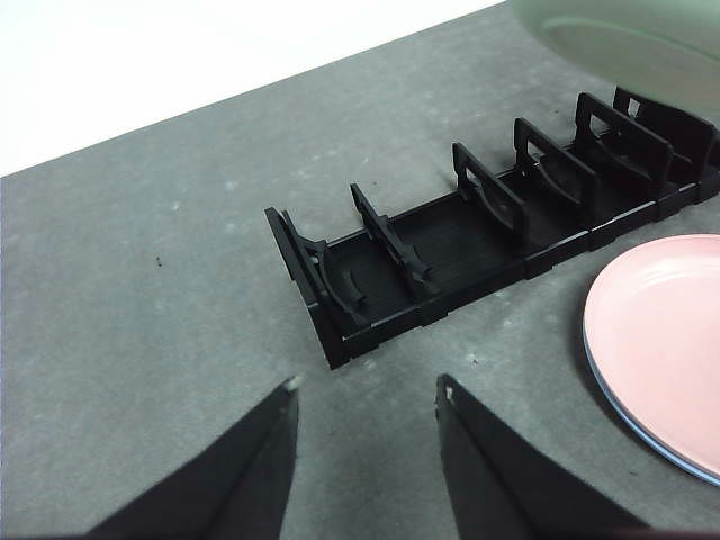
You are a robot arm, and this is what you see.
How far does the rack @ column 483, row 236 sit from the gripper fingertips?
14.0 in

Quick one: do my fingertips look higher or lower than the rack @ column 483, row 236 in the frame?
lower

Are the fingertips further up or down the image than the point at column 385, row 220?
down

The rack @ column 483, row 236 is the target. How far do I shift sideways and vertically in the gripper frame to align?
right: 4.0 in / down: 2.4 in

